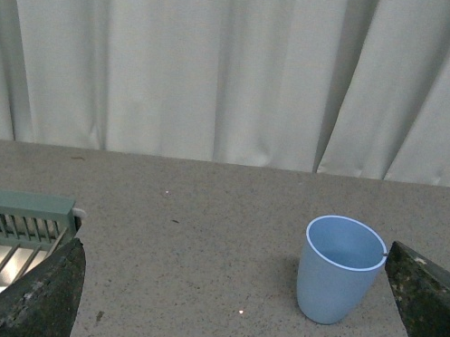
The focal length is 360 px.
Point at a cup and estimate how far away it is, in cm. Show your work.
Pixel: (343, 256)
Edge pixels: (329, 324), (351, 219)
Size in pixels = sqrt((351 - 329)**2 + (324 - 219)**2) = 107 px
True size ~ 11.6 cm
Depth = focal length * true size / size in pixels = 360 * 11.6 / 107 = 39.0 cm
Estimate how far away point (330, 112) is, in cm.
61.0
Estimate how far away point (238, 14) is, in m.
0.547
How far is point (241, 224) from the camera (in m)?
0.534
